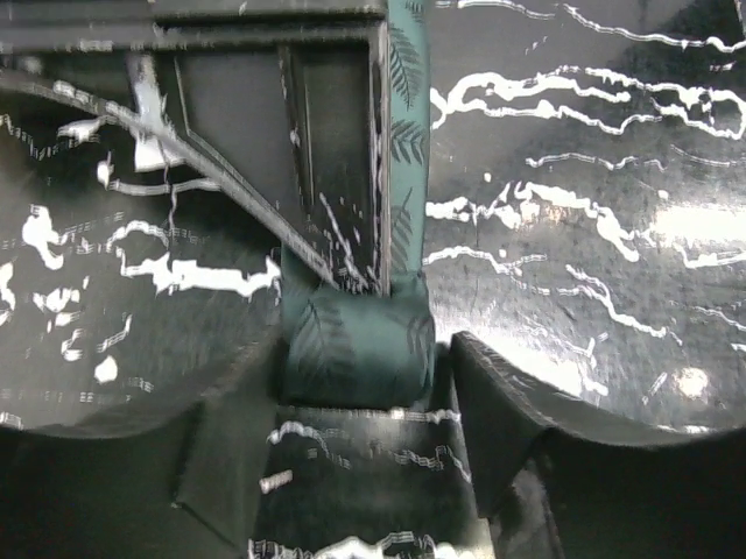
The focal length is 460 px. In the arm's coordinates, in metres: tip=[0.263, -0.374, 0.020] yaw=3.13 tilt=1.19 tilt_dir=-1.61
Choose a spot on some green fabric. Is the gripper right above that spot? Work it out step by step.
Green fabric: pixel (361, 348)
Where the gripper would land: (368, 342)
Gap right in the picture ≈ -0.004 m
Gap up in the picture ≈ -0.007 m
Picture right, in the arm's axes = (cos(yaw), sin(yaw)) = (cos(3.13), sin(3.13)) = (-1.000, 0.012)
Picture up, in the arm's axes = (-sin(yaw), cos(yaw)) = (-0.012, -1.000)
Move = gap right × picture right + gap up × picture up = -0.004 × (-1.000, 0.012) + (-0.007) × (-0.012, -1.000) = (0.004, 0.007) m
Goal = tip + move = (0.263, -0.374) + (0.004, 0.007) = (0.267, -0.367) m
Distance to move = √(0.004² + 0.007²) = 0.008 m
Lined up (within 0.02 m)? 0.008 < 0.02, so yes
